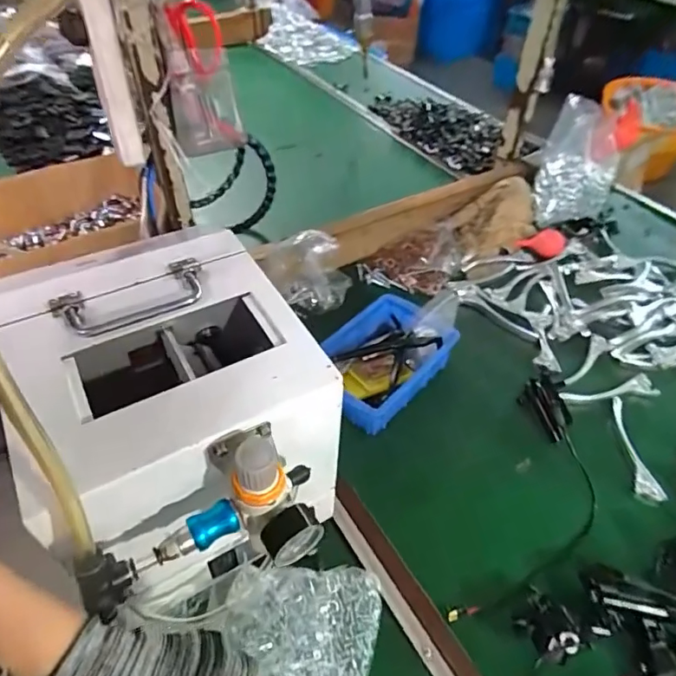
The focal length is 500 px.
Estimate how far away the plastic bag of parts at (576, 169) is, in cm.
93.9
